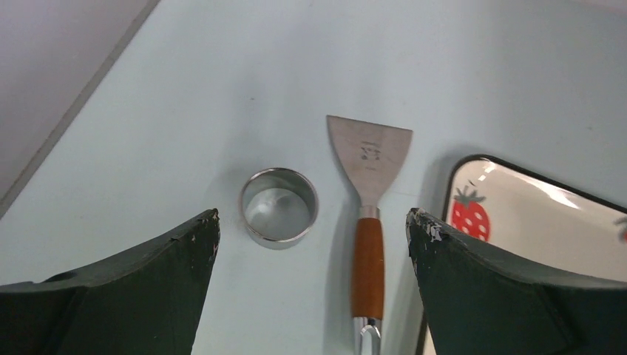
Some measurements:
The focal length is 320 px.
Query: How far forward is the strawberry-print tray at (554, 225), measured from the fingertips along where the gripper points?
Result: About 7.9 centimetres along the axis.
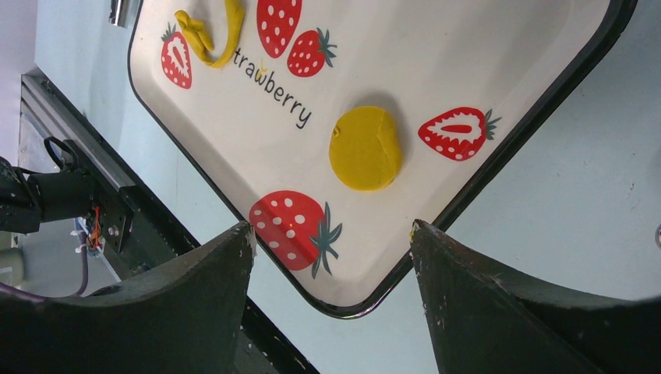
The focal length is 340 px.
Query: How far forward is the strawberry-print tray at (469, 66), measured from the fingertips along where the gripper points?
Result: About 8.7 centimetres along the axis.
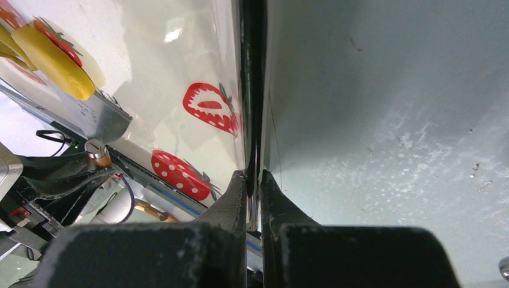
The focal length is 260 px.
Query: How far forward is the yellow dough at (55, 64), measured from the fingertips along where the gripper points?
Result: About 5.2 centimetres along the axis.
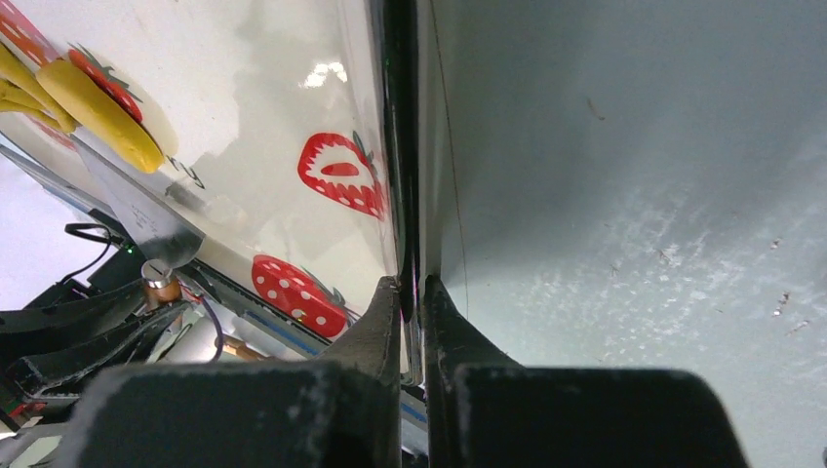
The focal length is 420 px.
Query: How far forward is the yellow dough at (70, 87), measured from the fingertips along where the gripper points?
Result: About 5.9 centimetres along the axis.
